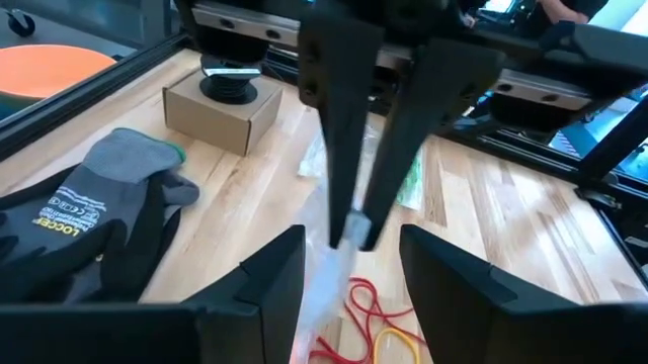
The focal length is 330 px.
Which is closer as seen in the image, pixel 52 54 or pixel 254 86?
pixel 254 86

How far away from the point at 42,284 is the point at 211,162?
19.0cm

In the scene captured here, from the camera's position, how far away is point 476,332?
6.3 centimetres

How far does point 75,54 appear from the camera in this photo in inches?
21.28

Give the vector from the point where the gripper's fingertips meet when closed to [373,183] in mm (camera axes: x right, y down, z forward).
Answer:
(7, -20, 9)

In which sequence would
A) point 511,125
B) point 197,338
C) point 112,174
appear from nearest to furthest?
point 197,338, point 511,125, point 112,174

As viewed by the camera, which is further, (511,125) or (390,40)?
(511,125)

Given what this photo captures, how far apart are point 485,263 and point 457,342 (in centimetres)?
1.9

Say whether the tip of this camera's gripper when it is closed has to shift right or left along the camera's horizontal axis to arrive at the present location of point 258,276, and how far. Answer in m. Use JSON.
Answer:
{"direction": "left", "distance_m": 0.024}

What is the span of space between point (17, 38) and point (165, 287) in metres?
2.43

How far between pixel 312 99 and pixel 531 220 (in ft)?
1.44

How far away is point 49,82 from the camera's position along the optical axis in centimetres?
49.2

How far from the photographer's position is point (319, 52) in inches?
4.63

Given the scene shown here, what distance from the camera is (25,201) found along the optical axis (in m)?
0.25

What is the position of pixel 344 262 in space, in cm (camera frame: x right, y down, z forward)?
(0.7, 2.9, 12.1)

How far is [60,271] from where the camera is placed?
0.23m

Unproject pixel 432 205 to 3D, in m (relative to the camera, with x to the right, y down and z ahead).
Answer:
(0.138, 0.027, 0.423)

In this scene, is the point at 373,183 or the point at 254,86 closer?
the point at 373,183

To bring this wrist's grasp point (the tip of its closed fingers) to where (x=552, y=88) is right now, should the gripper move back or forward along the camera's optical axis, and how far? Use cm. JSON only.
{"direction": "forward", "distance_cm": 2.4}

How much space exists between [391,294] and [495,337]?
0.866 feet

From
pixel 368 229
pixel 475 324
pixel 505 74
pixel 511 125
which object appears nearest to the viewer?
pixel 475 324

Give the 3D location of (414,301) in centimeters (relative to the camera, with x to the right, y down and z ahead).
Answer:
(2.5, 3.3, 9.2)

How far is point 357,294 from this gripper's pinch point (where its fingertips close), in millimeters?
206

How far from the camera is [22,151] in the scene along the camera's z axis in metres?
0.31

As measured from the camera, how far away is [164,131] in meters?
0.39

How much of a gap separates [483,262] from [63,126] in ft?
1.39

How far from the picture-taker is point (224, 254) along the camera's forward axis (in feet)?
0.95
